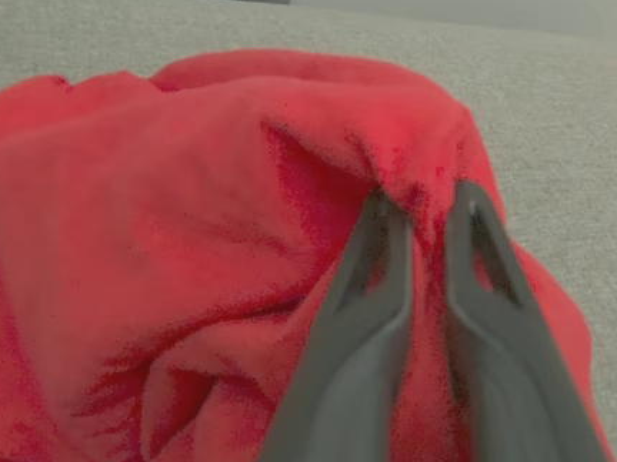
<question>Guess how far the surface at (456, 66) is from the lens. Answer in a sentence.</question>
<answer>The distance from the camera to the surface at (456, 66) is 35.3 centimeters.</answer>
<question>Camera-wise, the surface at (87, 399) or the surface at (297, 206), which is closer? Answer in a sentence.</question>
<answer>The nearer to the camera, of the surface at (87, 399) and the surface at (297, 206), is the surface at (297, 206).</answer>
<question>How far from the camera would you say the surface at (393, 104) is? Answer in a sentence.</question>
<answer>The distance from the camera to the surface at (393, 104) is 10.3 centimeters.</answer>
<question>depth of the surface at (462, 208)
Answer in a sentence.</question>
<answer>By my estimate, the surface at (462, 208) is 9.5 centimeters from the camera.</answer>
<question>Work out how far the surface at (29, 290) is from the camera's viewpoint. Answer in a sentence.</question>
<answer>The image puts the surface at (29, 290) at a depth of 14.9 centimeters.</answer>
